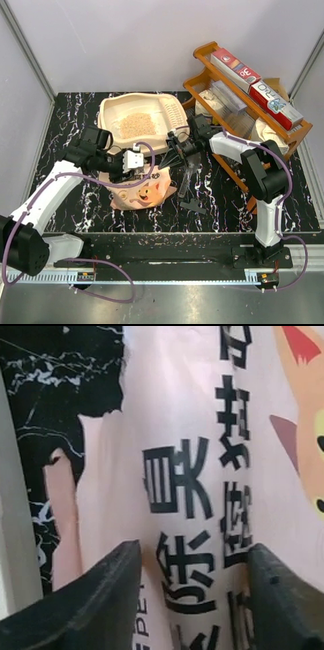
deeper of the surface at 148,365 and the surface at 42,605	the surface at 148,365
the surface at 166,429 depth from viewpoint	5.1 inches
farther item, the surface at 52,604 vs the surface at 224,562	the surface at 224,562
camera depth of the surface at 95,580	4.3 inches
